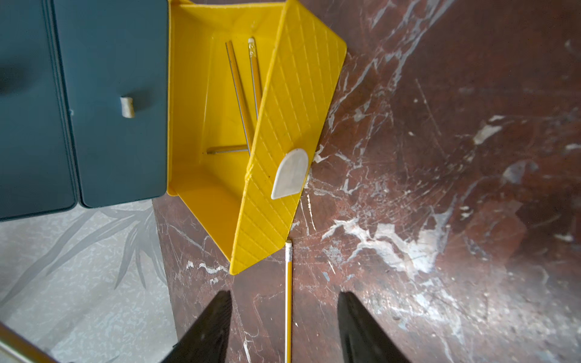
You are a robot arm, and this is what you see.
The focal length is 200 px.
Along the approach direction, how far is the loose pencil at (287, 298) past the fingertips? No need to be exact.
About 0.08 m
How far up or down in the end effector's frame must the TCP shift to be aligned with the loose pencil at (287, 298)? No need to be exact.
0.12 m down
